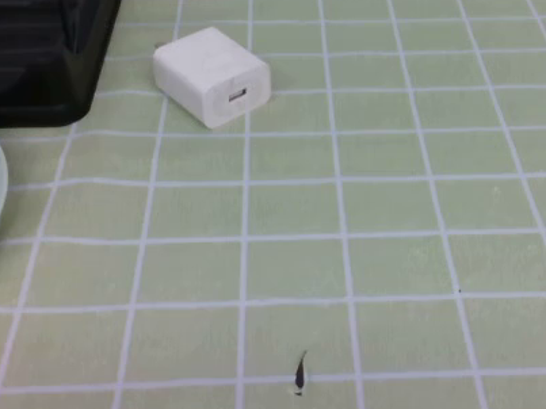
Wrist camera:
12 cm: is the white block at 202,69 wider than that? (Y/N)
N.
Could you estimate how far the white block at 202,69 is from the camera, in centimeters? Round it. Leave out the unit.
45
